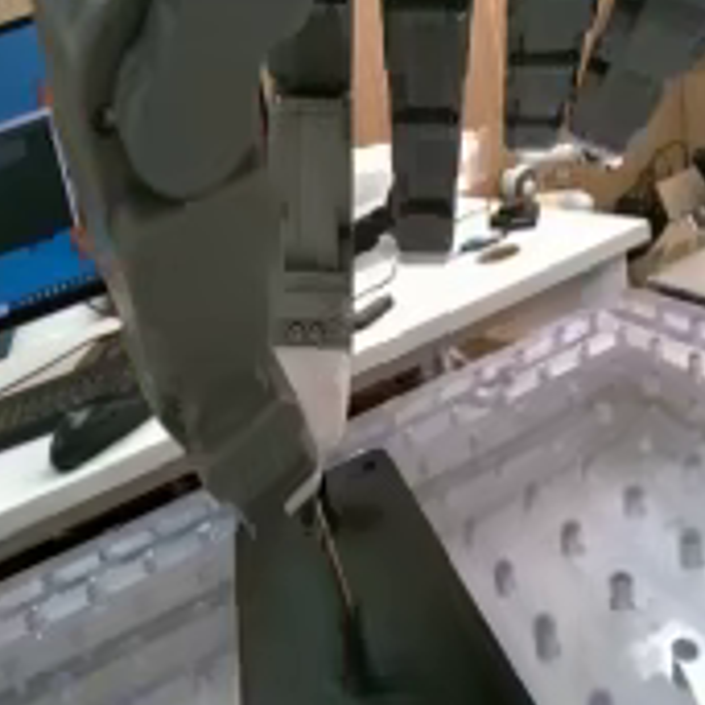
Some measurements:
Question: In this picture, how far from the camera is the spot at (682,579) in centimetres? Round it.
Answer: 16 cm.

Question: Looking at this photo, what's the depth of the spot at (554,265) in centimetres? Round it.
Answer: 64 cm.

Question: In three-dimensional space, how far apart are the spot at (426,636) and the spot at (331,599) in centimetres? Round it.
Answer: 4 cm.

